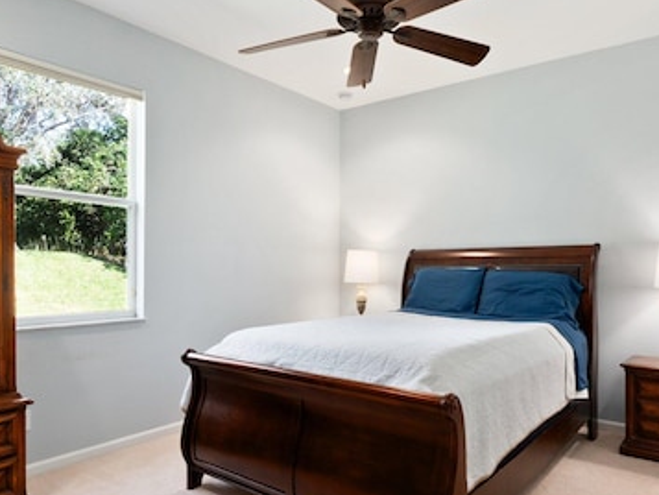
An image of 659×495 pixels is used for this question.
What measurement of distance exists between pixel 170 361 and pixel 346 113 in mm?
2928

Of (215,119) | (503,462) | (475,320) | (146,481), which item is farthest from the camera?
(215,119)

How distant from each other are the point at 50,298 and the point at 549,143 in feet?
11.8

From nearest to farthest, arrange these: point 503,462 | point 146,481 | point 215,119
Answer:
point 503,462, point 146,481, point 215,119

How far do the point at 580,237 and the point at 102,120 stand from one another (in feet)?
11.2

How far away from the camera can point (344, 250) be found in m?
5.26

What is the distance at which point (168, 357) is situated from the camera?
12.3ft

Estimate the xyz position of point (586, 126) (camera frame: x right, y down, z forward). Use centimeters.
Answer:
(191, -89, 376)

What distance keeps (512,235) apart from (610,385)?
4.33 ft

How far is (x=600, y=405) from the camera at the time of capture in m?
3.59

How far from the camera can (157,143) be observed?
3.72 metres

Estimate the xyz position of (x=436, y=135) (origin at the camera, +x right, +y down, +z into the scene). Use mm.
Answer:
(961, -982, 4587)

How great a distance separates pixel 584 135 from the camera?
377 cm

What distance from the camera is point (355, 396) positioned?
6.75 feet

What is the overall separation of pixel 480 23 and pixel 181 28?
6.48 feet

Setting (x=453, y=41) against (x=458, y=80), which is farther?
(x=458, y=80)

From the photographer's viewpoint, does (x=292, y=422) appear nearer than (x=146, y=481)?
Yes

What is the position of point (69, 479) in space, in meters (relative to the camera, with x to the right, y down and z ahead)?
(-1.42, 1.28, 2.95)

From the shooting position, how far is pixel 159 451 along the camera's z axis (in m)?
3.35

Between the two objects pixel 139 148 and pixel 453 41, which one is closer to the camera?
pixel 453 41

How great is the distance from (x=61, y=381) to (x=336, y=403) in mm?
1918

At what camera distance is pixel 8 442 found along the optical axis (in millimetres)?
2504

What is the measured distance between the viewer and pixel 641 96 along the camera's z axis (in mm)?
3530
